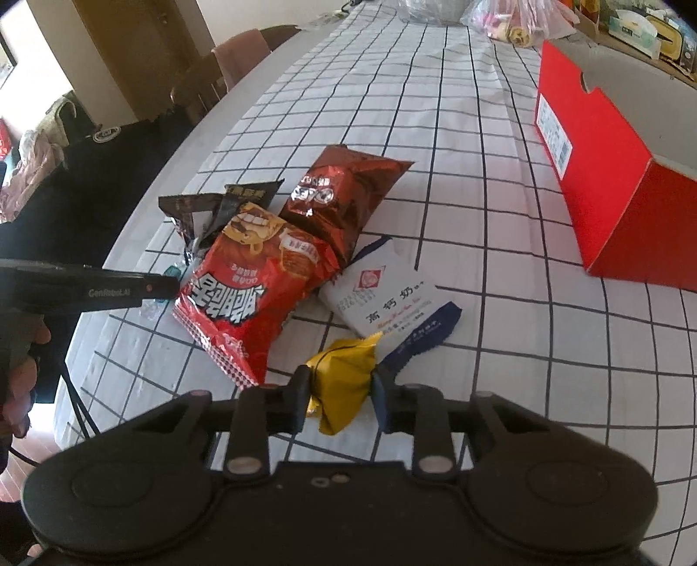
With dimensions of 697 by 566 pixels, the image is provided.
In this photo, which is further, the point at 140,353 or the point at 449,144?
the point at 449,144

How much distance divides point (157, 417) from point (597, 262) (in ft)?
0.820

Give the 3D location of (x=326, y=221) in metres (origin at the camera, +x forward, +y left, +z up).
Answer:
(0.203, 0.011, 0.048)

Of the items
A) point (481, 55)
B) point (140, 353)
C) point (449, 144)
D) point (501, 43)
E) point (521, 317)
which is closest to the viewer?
point (521, 317)

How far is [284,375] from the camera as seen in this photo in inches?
7.67

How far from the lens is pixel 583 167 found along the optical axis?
0.177 m

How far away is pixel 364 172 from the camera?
0.203 m

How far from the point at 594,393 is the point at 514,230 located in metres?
0.131

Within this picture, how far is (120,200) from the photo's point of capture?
0.576 metres

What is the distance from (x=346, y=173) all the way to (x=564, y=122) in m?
0.197

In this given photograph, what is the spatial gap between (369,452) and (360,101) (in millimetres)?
377

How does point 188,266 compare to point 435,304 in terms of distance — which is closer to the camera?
point 435,304

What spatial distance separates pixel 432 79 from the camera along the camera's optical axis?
357 mm

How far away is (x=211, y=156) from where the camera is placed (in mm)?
352

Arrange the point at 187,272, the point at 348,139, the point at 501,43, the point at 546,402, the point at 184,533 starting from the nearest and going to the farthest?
the point at 184,533 < the point at 546,402 < the point at 187,272 < the point at 348,139 < the point at 501,43

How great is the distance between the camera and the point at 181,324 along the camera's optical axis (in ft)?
0.757

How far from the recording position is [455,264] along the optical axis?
0.696 feet

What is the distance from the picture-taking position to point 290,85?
0.422m

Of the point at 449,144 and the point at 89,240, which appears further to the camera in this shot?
the point at 89,240

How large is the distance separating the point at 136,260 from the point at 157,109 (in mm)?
2259

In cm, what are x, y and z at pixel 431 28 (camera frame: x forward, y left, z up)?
(50.9, -19.5, 58.7)

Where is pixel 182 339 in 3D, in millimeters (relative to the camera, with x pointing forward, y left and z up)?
(224, 121, -33)

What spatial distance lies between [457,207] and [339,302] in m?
0.124
